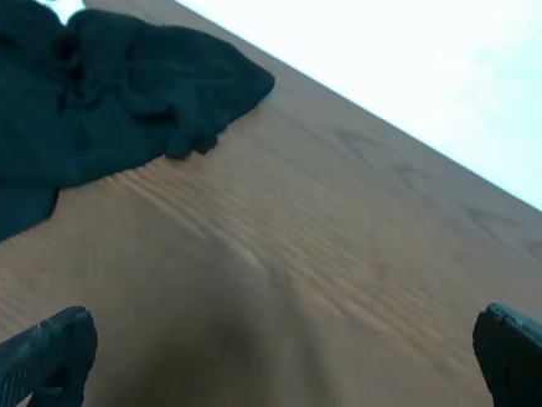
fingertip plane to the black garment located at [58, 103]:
244 mm
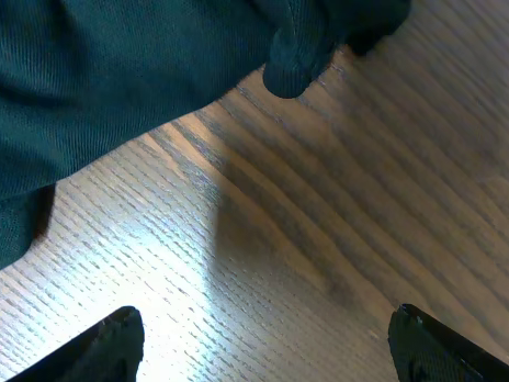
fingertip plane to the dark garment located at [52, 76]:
58 mm
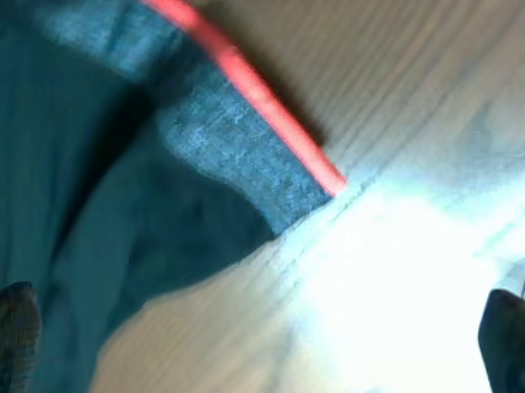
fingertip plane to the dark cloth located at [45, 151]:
155 mm
